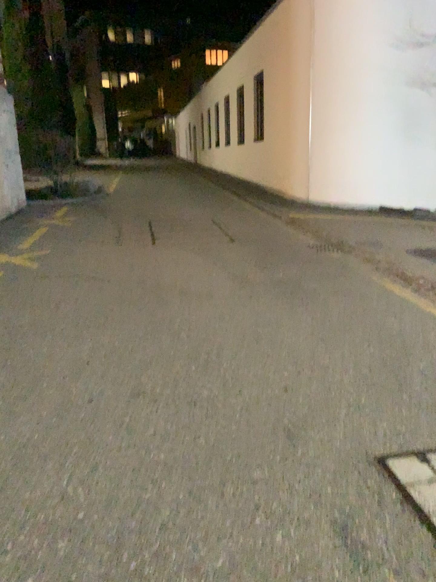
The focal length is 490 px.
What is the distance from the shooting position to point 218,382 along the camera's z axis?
2.86 metres

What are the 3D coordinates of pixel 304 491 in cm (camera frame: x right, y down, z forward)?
(35, 83, 196)

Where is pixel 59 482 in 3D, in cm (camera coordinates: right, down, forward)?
(-66, 83, 204)

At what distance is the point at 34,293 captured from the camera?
460 cm

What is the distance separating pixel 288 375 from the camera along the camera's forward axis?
2.94 m

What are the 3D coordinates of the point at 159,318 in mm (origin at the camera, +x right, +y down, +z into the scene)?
(-468, 271, 3912)

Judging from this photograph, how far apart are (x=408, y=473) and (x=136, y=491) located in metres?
1.14

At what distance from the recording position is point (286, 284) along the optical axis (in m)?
4.84

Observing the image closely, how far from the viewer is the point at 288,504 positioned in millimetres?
1892

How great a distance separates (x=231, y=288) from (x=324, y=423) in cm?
240

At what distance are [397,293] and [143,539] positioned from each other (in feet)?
11.5

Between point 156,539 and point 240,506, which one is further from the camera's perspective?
point 240,506

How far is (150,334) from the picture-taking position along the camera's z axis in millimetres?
3584

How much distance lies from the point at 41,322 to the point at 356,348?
2.41 metres

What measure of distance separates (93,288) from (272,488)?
126 inches

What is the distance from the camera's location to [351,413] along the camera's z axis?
8.25 ft

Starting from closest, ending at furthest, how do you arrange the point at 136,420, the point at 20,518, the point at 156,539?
the point at 156,539
the point at 20,518
the point at 136,420

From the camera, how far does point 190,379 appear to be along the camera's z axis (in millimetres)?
2891

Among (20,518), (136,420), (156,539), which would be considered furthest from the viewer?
(136,420)

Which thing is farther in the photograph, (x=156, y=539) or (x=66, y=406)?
(x=66, y=406)

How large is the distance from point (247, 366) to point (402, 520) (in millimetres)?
1400

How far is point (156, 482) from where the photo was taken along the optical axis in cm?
203
